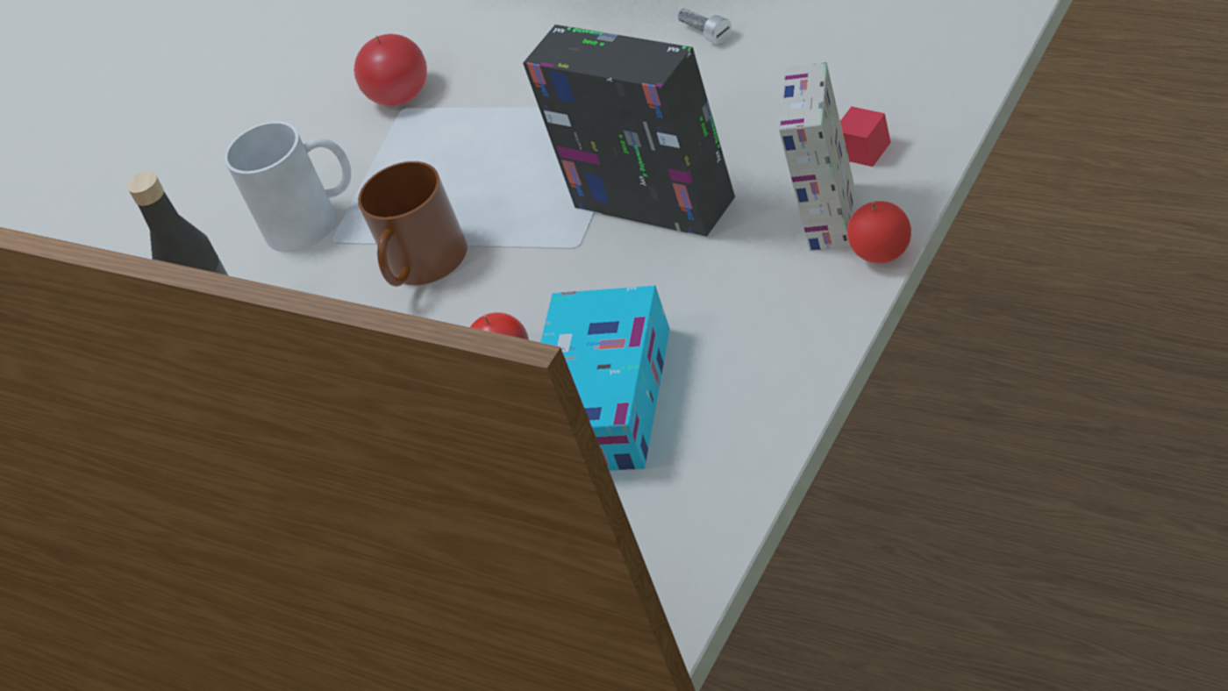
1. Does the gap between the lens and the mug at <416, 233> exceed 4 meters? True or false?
false
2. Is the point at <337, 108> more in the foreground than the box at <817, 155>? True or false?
false
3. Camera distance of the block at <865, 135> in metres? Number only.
1.96
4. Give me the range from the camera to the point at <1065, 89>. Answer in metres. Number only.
3.39
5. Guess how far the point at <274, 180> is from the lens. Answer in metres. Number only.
2.06
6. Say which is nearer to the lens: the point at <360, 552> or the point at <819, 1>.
point at <360, 552>
